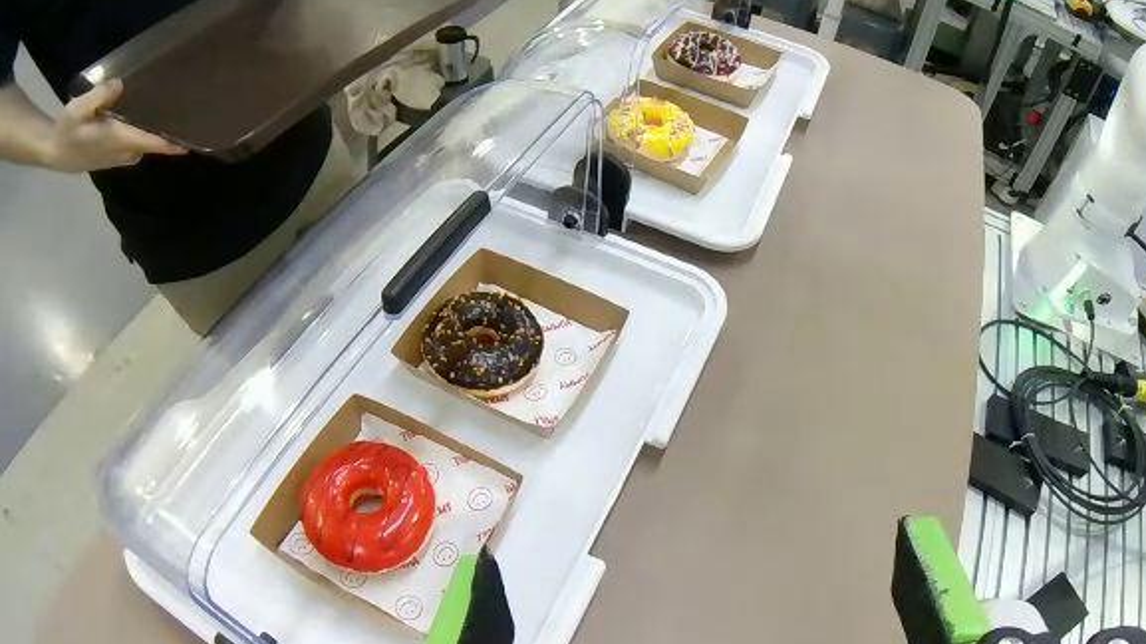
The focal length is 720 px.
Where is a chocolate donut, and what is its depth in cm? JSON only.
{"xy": [483, 338], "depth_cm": 53.8}
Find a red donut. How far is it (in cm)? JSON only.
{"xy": [378, 539], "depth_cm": 42.2}
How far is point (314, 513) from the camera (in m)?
0.424
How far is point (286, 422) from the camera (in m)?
0.306
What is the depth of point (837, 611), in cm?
47.2
